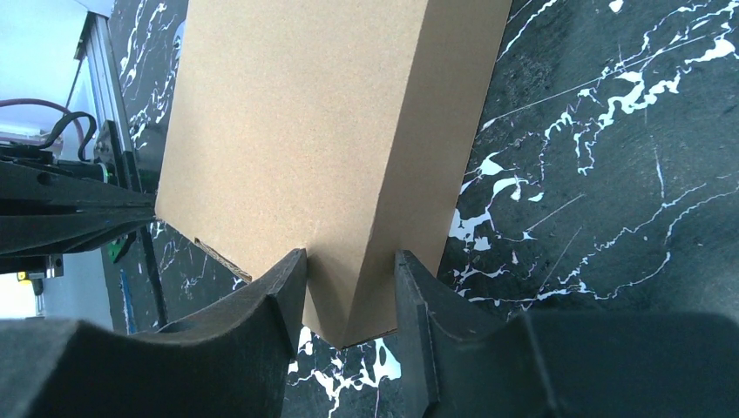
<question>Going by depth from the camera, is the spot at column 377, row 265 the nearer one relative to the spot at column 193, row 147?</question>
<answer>yes</answer>
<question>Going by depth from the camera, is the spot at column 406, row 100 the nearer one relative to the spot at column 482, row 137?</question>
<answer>yes</answer>
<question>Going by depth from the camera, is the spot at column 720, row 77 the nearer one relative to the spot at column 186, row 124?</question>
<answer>yes</answer>
